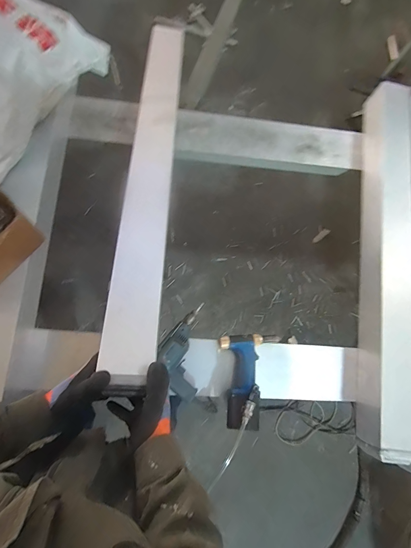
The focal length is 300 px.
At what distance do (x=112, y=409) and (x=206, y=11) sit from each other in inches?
93.62

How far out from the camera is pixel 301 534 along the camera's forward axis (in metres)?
1.30

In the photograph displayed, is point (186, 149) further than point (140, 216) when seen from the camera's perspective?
Yes

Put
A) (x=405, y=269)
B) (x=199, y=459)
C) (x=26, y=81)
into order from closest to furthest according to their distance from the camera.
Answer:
(x=26, y=81) < (x=405, y=269) < (x=199, y=459)

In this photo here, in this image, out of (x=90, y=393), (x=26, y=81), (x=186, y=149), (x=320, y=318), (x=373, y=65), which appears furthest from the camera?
(x=373, y=65)

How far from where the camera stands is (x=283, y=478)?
52.82 inches

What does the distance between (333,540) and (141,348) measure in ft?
4.71

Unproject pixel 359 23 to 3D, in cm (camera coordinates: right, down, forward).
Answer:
(108.1, -176.1, 209.2)

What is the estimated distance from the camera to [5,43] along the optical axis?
1.976ft

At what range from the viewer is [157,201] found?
66.3 centimetres

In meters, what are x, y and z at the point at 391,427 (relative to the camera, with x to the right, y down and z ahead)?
(0.454, 0.375, 0.728)

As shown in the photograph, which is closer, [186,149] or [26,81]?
[26,81]

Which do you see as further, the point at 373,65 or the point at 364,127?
the point at 373,65

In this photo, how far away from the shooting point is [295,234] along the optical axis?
1561 mm

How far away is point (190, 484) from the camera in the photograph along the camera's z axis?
1.407 feet

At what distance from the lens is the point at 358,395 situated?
820mm

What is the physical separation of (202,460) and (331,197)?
137.6 centimetres

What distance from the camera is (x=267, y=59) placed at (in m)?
1.90

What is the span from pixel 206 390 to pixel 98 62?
2.966ft

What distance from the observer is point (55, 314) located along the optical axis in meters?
1.35

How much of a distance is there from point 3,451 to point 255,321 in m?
1.15

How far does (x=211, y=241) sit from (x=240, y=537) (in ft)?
4.32

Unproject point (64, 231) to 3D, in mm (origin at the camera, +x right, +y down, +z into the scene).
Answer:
(-642, -194, 1356)
